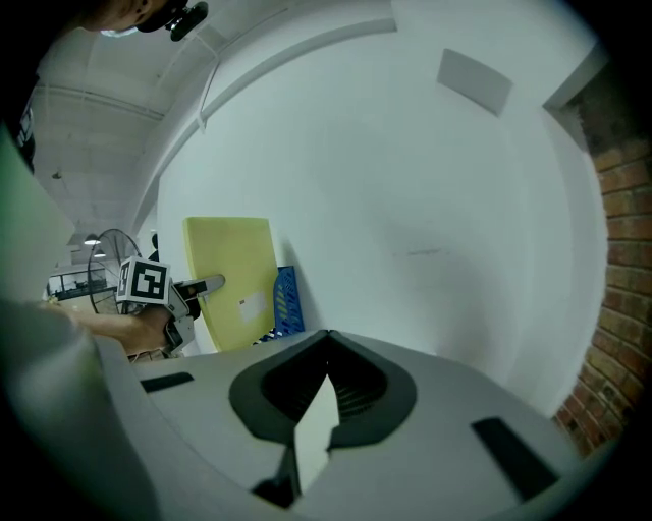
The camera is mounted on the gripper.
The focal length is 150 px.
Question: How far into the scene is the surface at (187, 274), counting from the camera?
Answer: Around 31.5 in.

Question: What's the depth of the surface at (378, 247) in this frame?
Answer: Roughly 16.1 in.

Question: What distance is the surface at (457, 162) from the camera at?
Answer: About 12.1 in from the camera.

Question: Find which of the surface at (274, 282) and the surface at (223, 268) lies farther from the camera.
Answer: The farther one is the surface at (274, 282).

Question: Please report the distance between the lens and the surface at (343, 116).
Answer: The surface at (343, 116) sits about 15.6 in away.

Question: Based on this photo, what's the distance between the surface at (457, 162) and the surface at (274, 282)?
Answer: That's roughly 24.5 in.

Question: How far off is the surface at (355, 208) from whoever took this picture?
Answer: It's 16.5 in away.

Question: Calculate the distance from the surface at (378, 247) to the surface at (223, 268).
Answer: ~15.2 in

